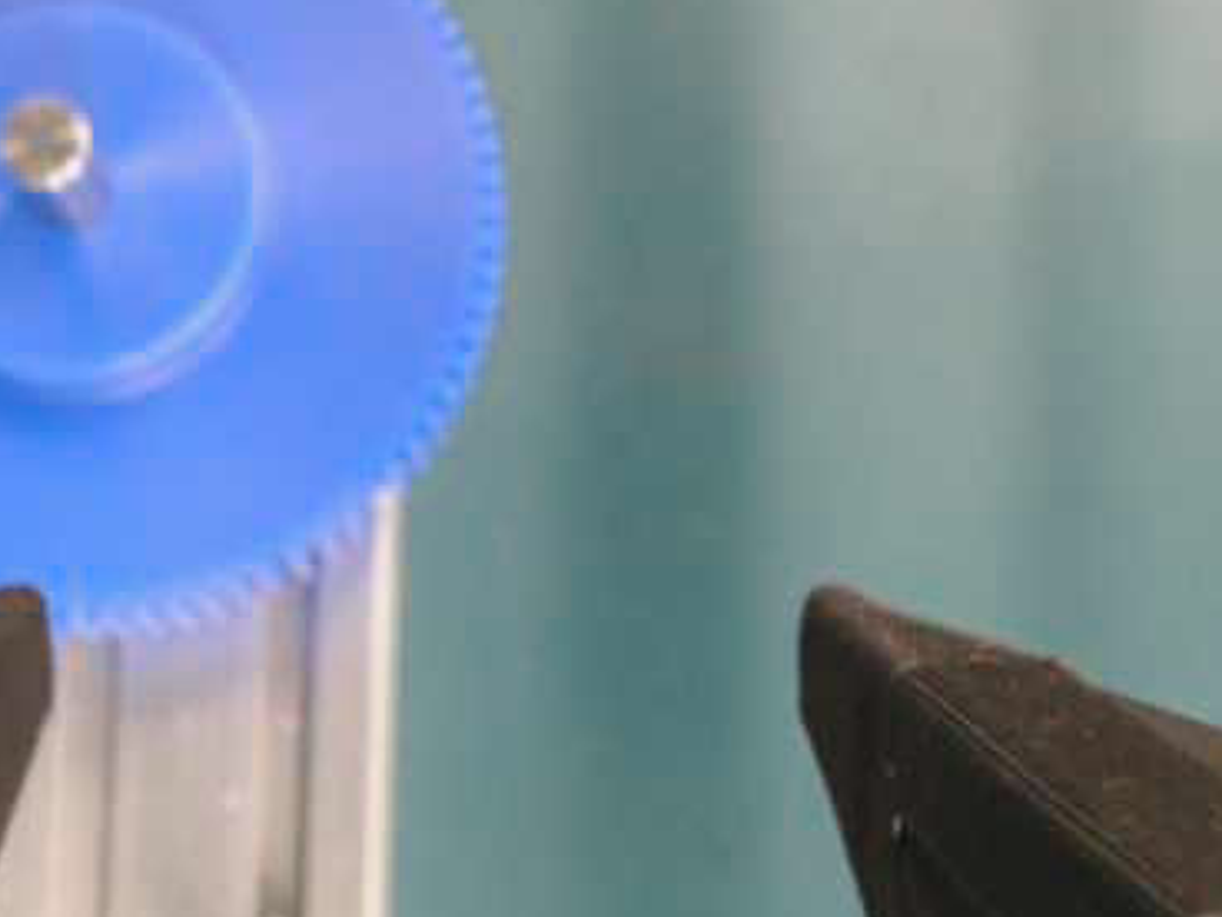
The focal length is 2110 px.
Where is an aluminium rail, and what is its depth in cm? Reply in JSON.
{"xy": [240, 769], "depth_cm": 32.9}
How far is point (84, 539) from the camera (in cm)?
30.3
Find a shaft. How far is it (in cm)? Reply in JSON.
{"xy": [48, 137], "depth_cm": 28.1}
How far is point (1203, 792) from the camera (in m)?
0.113
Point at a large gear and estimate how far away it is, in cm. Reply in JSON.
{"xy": [87, 230], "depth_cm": 29.6}
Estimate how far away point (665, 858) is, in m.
0.352
